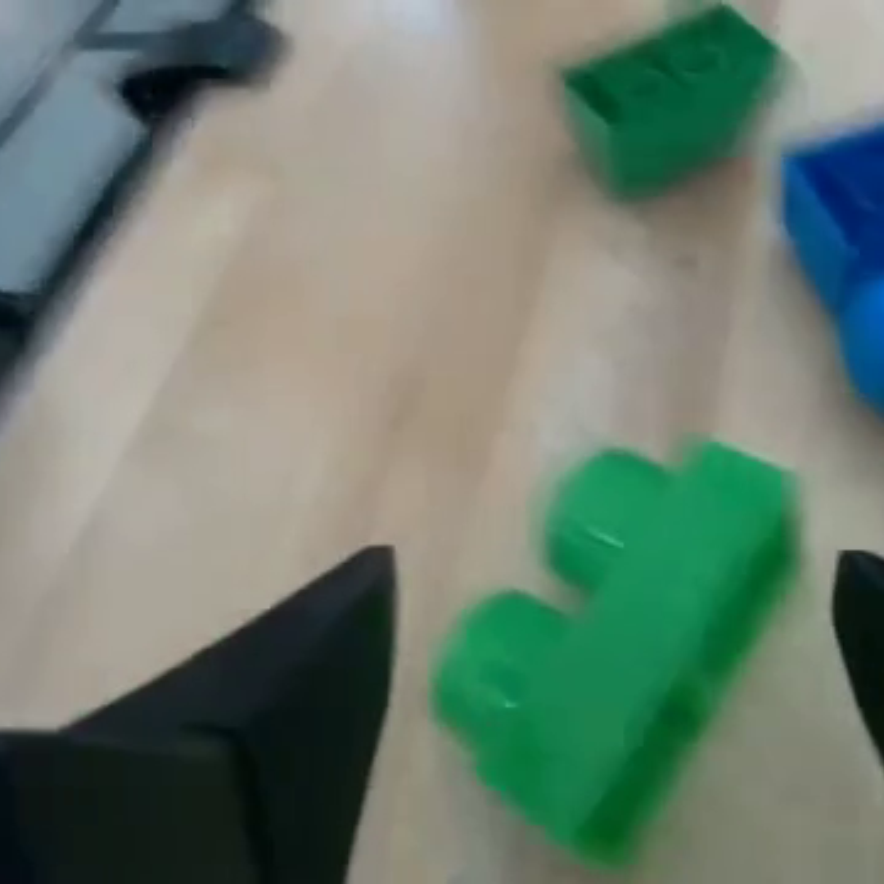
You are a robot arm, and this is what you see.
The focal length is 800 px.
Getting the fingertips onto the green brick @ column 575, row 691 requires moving 0.3 inches left, 0.6 inches down and 0.2 inches back.
